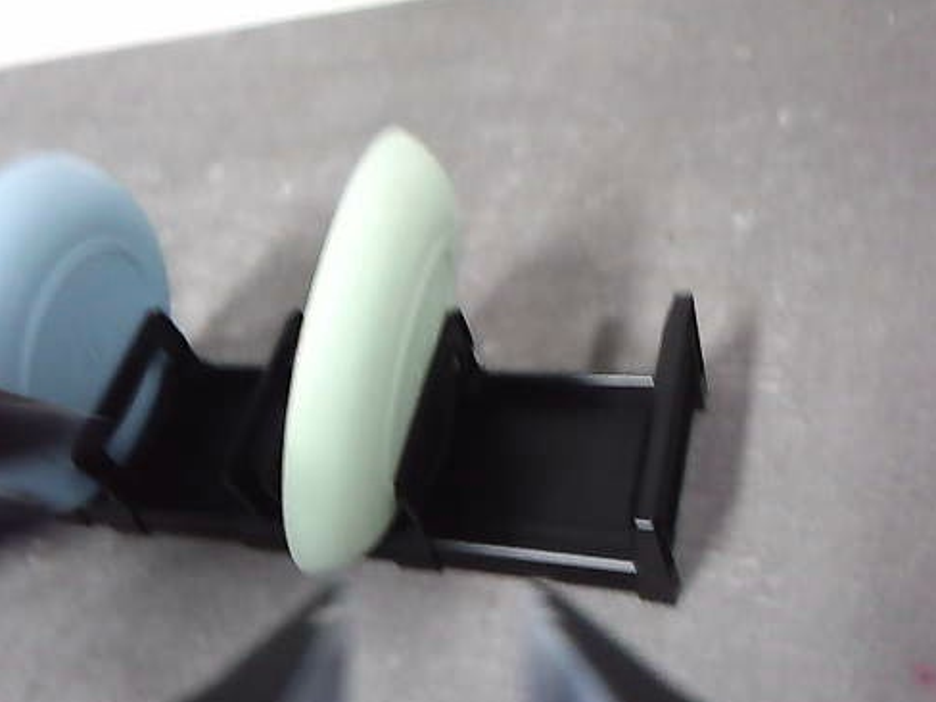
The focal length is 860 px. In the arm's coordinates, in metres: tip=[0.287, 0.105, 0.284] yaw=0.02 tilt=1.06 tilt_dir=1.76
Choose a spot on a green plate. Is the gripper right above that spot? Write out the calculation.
Green plate: at (369, 353)
Spot straight below the gripper: below the image
Gap right in the image: about -0.056 m
Gap up in the image: about 0.160 m
Image right, in the arm's axes = (cos(yaw), sin(yaw)) = (cos(0.02), sin(0.02)) = (1.000, 0.020)
Image up, in the arm's axes = (-sin(yaw), cos(yaw)) = (-0.020, 1.000)
Move = gap right * image right + gap up * image up = -0.056 * (1.000, 0.020) + 0.160 * (-0.020, 1.000) = (-0.059, 0.159) m
New position = tip + move = (0.287, 0.105) + (-0.059, 0.159) = (0.228, 0.264) m
Distance to move = sqrt((-0.059)^2 + 0.159^2) = 0.170 m
Lined up (within 0.02 m)? 0.170 >= 0.02, so no
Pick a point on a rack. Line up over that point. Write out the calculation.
Rack: at (568, 461)
Spot straight below the gripper: below the image
Gap right in the image: about -0.006 m
Gap up in the image: about 0.213 m
Image right, in the arm's axes = (cos(yaw), sin(yaw)) = (cos(0.02), sin(0.02)) = (1.000, 0.020)
Image up, in the arm's axes = (-sin(yaw), cos(yaw)) = (-0.020, 1.000)
Move = gap right * image right + gap up * image up = -0.006 * (1.000, 0.020) + 0.213 * (-0.020, 1.000) = (-0.010, 0.213) m
New position = tip + move = (0.287, 0.105) + (-0.010, 0.213) = (0.277, 0.318) m
Distance to move = sqrt((-0.010)^2 + 0.213^2) = 0.213 m
Lined up before the move (within 0.02 m)? 0.213 >= 0.02, so no
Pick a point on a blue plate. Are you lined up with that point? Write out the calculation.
Blue plate: at (31, 296)
Spot straight below the gripper: below the image
Gap right in the image: about -0.230 m
Gap up in the image: about 0.249 m
Image right, in the arm's axes = (cos(yaw), sin(yaw)) = (cos(0.02), sin(0.02)) = (1.000, 0.020)
Image up, in the arm's axes = (-sin(yaw), cos(yaw)) = (-0.020, 1.000)
Move = gap right * image right + gap up * image up = -0.230 * (1.000, 0.020) + 0.249 * (-0.020, 1.000) = (-0.235, 0.244) m
New position = tip + move = (0.287, 0.105) + (-0.235, 0.244) = (0.052, 0.349) m
Distance to move = sqrt((-0.235)^2 + 0.244^2) = 0.339 m
Lined up (within 0.02 m)? 0.339 >= 0.02, so no
